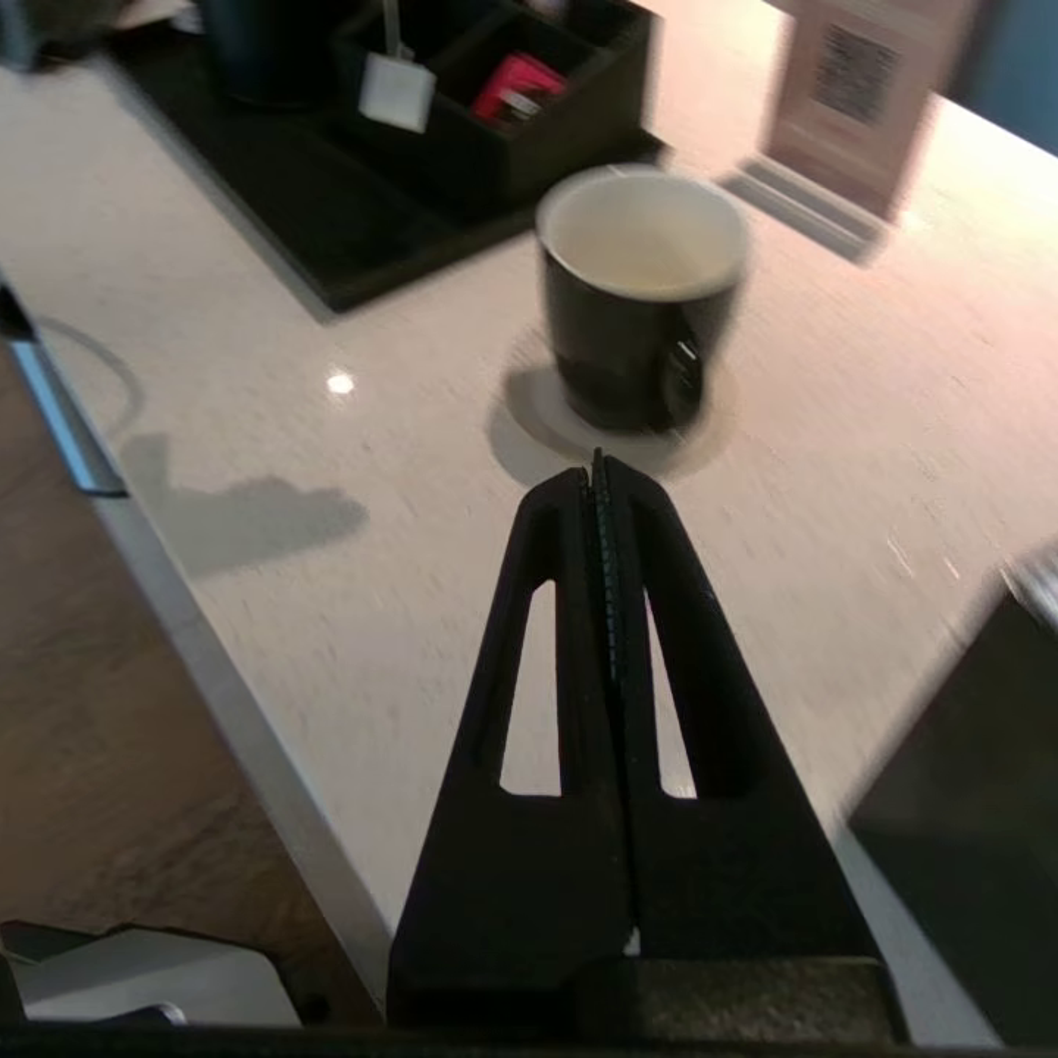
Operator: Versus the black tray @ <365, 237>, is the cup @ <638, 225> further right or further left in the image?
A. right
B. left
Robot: A.
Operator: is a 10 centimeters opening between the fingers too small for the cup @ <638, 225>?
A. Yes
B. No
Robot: B.
